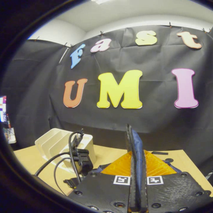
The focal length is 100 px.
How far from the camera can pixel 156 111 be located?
54.9cm

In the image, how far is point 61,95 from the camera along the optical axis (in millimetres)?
1016

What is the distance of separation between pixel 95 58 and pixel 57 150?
2.984ft

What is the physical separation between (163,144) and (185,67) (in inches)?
25.85

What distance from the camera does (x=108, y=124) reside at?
0.713 m

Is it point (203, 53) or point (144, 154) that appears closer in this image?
point (144, 154)

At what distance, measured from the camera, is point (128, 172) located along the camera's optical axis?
0.075 meters

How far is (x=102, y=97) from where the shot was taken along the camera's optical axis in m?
0.763

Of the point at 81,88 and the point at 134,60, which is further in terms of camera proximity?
the point at 81,88

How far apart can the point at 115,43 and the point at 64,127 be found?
1065 mm

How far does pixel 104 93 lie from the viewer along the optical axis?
759 millimetres

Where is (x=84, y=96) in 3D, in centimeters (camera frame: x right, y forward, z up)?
(-20.4, 85.7, 10.8)

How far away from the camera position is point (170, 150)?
0.515 metres

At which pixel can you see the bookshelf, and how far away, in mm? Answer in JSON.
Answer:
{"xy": [59, 142], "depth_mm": 452}

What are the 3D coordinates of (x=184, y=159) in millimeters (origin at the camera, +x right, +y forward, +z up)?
(466, 376, -387)

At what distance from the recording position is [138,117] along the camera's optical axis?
0.610 meters

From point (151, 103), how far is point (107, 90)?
1.146 ft

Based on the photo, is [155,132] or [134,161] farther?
[155,132]
